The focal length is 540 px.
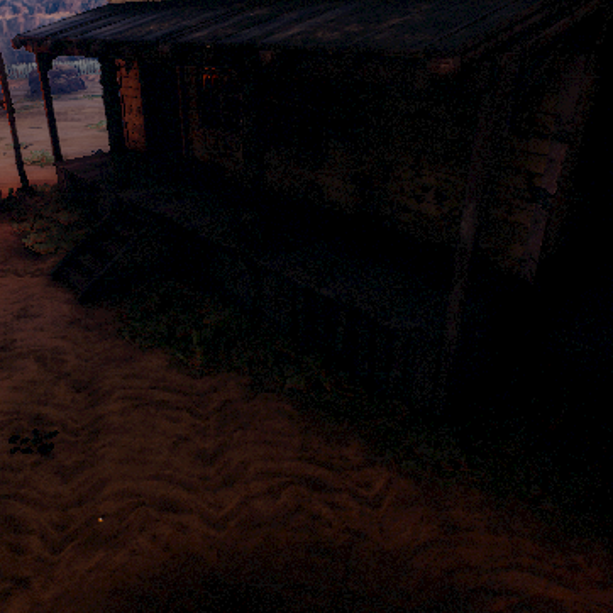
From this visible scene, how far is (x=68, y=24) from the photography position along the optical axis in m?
9.75

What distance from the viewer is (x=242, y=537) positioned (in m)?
4.77

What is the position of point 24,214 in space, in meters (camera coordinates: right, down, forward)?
(-6.36, -2.05, 11.24)

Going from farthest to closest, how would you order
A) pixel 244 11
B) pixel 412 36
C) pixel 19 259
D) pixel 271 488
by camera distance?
pixel 19 259 → pixel 244 11 → pixel 271 488 → pixel 412 36

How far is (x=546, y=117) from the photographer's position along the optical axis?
6113mm

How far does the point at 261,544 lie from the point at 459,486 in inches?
76.6

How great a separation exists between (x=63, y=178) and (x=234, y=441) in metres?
8.81

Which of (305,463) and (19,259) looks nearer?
(305,463)

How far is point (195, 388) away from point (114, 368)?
115cm

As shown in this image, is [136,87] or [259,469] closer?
[259,469]

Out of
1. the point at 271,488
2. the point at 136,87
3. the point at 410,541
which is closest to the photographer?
the point at 410,541

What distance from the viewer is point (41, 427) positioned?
18.7 ft

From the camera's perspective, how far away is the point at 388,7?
561 centimetres

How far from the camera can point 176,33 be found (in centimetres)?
685

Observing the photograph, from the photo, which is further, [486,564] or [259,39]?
[259,39]

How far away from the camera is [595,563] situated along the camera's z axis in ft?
16.0

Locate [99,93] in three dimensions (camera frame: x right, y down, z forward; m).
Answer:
(-11.17, -11.37, 27.01)

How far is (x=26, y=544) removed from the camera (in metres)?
4.49

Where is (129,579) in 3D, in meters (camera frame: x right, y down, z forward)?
(-1.45, 2.20, 4.34)

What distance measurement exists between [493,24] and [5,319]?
718 cm

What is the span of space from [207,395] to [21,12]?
146ft

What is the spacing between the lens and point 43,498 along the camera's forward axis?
492 centimetres

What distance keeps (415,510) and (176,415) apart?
103 inches
